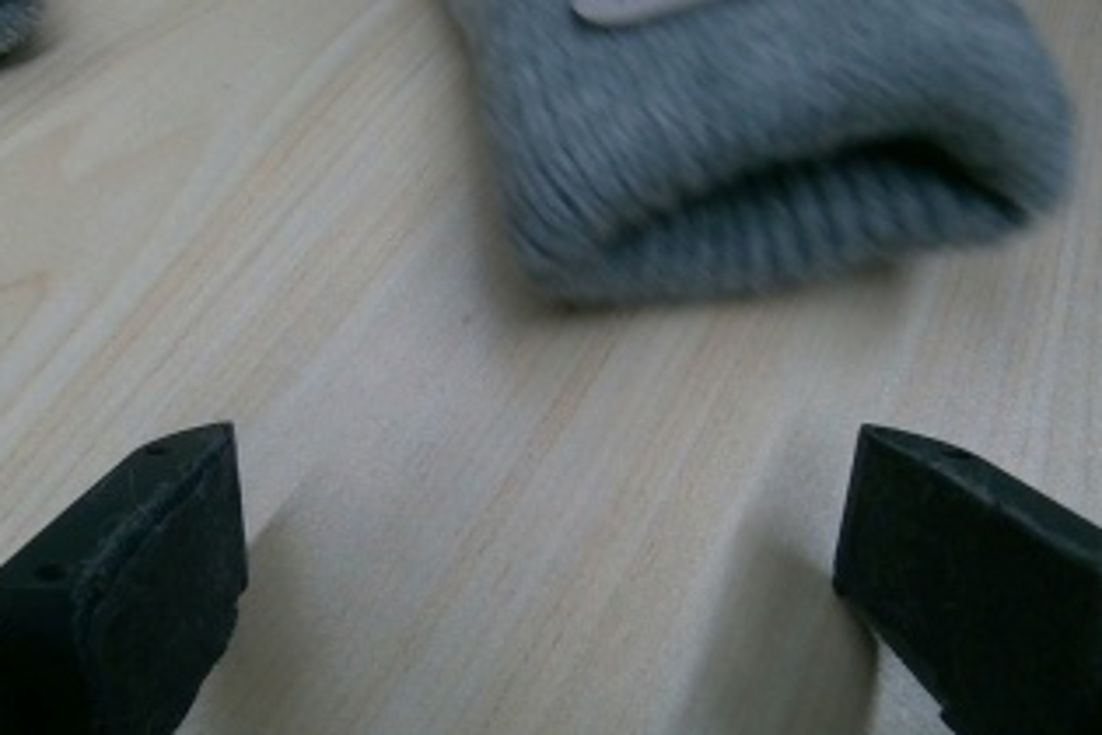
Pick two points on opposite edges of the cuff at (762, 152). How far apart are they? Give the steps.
Physical size ≈ 7.7 cm
Edge pixels: (491, 152), (1072, 152)
Size in pixels = 1072 − 491 = 581 px
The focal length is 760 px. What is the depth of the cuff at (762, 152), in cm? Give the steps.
Depth = focal length × physical size / size in pixels = 760 × 7.7 / 581 = 10.1 cm
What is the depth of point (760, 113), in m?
0.097
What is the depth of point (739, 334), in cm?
12.4
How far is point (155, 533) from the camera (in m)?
0.070
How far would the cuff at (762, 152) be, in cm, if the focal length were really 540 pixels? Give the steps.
Depth = focal length × physical size / size in pixels = 540 × 7.7 / 581 = 7.2 cm
